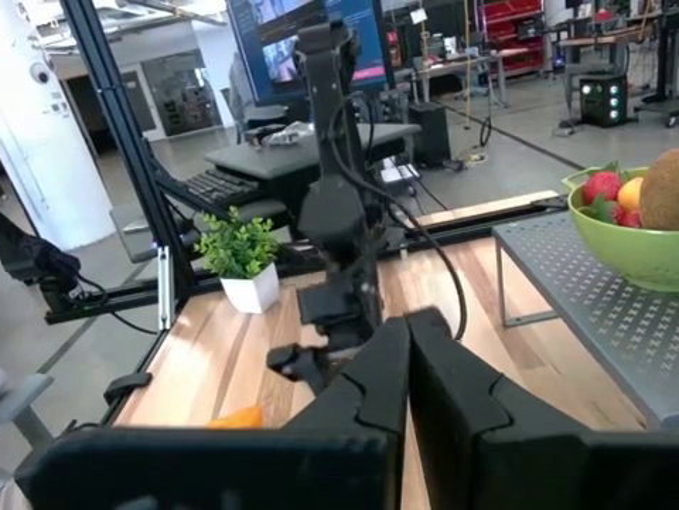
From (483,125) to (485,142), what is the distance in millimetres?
396

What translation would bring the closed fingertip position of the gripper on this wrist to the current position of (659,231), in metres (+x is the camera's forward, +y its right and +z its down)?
(0.202, 0.209, -0.035)

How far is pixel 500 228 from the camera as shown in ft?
1.773

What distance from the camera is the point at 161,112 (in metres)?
4.658

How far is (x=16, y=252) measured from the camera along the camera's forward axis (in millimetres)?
818

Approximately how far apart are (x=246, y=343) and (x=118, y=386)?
0.600ft

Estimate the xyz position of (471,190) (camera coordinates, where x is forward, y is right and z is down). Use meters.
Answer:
(3.722, 1.087, -0.528)

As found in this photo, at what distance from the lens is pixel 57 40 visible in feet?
13.553

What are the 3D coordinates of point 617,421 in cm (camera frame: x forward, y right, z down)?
(41.9, 26.4, 15.8)

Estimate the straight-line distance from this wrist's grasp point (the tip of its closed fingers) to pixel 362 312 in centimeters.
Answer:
32.8

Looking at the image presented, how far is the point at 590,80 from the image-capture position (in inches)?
180.32

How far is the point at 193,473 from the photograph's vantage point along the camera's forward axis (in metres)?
0.037

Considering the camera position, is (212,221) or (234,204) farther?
(234,204)

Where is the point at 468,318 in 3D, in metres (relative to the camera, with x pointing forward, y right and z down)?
(0.628, 0.180, 0.087)

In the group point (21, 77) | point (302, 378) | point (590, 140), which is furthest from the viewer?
point (590, 140)

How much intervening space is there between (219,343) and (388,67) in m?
0.677

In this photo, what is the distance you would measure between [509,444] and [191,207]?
821 mm

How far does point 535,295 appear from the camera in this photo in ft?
2.107

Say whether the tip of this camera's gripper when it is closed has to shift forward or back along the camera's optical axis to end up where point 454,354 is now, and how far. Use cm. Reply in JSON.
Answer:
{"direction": "back", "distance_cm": 2.7}

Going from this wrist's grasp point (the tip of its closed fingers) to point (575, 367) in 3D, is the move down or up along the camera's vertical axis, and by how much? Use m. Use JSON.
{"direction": "down", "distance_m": 0.106}

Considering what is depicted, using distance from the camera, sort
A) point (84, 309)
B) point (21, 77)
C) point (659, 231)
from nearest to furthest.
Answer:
point (659, 231), point (84, 309), point (21, 77)

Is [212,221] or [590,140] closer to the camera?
[212,221]

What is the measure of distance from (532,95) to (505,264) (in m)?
5.771

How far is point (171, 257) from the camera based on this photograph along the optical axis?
2.842 ft

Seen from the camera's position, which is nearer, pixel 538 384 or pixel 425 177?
pixel 538 384

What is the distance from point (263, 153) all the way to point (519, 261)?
1011mm

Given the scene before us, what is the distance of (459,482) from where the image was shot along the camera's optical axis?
0.065 m
